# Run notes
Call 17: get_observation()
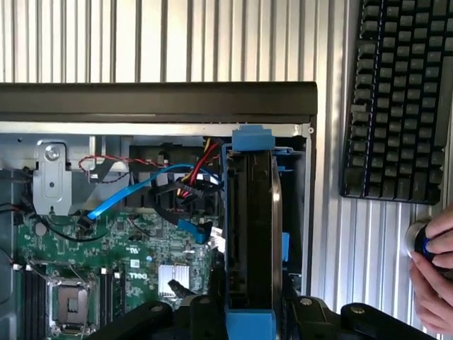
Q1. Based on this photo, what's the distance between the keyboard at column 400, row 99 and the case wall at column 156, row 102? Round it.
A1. 0.31 m.

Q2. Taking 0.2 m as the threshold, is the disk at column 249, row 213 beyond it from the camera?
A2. Nope.

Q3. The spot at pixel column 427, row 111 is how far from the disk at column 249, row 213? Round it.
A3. 0.35 m.

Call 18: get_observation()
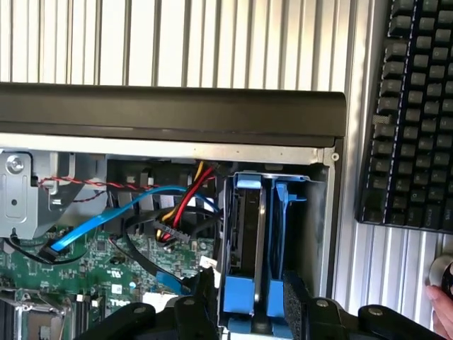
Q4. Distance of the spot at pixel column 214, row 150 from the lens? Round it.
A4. 0.18 m.

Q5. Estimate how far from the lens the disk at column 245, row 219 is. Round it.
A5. 0.20 m.

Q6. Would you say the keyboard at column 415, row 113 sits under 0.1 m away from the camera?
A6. Nope.

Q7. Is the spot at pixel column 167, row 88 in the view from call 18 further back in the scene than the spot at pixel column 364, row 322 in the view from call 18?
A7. Yep.

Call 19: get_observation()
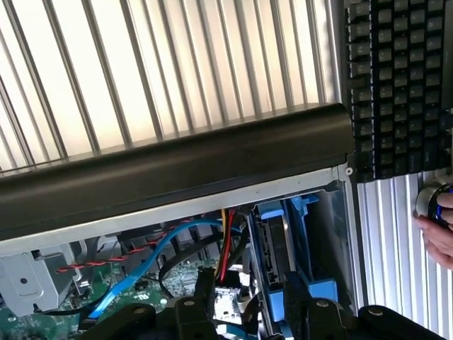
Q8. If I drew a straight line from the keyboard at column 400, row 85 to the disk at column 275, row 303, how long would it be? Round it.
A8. 0.27 m.

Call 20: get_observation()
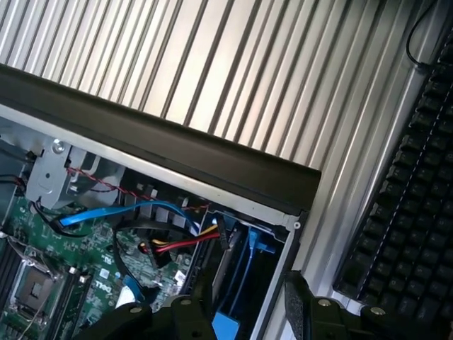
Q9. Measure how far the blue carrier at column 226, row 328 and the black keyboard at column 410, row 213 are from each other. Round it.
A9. 0.24 m.

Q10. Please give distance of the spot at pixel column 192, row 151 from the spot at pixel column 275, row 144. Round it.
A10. 0.18 m.

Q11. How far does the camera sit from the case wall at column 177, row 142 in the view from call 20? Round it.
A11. 0.22 m.

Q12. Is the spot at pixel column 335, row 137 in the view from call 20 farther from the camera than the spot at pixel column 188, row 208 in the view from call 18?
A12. Yep.

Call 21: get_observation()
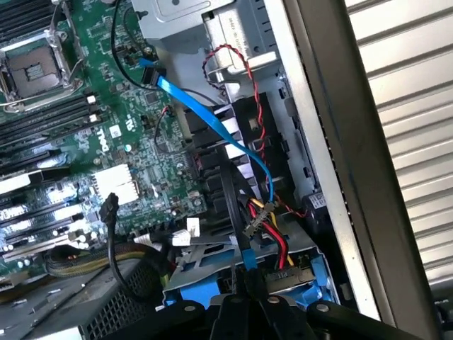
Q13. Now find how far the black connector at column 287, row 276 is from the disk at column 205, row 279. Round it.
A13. 0.06 m.

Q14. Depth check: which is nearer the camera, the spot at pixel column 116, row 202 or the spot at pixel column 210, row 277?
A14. The spot at pixel column 210, row 277.

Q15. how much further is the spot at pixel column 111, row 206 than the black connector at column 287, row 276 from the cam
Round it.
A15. 0.08 m.

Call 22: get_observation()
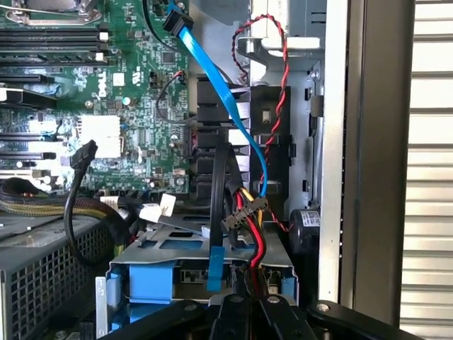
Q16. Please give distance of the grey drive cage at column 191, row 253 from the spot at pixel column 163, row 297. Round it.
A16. 0.03 m.

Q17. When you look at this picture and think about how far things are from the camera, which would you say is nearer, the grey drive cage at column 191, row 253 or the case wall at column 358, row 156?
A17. The case wall.

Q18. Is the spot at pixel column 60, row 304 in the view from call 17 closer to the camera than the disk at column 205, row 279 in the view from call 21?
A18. Nope.

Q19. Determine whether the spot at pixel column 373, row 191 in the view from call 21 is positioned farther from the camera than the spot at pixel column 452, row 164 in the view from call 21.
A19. Nope.

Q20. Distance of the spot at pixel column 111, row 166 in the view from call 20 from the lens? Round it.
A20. 0.30 m.

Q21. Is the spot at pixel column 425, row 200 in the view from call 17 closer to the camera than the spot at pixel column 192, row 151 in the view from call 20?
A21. Nope.

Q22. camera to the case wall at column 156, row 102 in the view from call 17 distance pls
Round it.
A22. 0.24 m.

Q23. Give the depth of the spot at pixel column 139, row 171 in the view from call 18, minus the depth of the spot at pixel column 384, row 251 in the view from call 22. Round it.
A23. 0.11 m.

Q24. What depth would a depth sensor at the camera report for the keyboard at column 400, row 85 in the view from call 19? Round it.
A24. 0.31 m.

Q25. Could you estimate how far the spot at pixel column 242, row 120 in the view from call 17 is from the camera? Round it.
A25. 0.24 m.

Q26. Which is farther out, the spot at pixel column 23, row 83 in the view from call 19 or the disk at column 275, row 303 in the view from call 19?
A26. The spot at pixel column 23, row 83 in the view from call 19.

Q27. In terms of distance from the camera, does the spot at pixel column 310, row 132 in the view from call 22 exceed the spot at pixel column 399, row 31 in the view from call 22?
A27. Yep.

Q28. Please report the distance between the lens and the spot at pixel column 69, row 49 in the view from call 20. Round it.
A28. 0.46 m.

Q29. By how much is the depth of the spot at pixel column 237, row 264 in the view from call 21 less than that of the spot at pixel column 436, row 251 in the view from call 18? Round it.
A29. 0.14 m.

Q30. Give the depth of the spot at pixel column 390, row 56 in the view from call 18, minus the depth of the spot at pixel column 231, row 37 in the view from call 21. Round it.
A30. 0.07 m.

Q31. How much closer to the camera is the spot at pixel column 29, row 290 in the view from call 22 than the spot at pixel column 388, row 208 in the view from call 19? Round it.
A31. 0.20 m.

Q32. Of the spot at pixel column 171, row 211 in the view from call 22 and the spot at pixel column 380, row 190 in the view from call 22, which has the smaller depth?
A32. The spot at pixel column 380, row 190 in the view from call 22.

